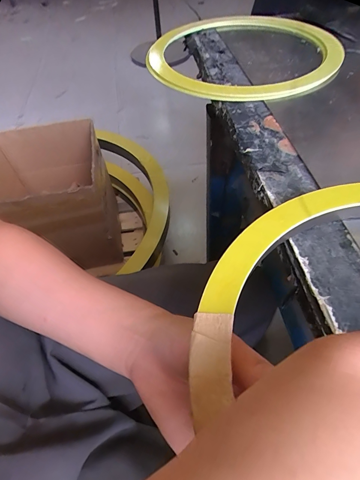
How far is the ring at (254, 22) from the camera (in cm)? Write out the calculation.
Endpoints: (146, 58), (344, 58)
True span ~ 23.4 cm
Apparent span = 344 - 146 = 198 px
Focal length ~ 290 px
Distance from the camera = focal length * true span / apparent span = 290 * 23.4 / 198 = 34.3 cm
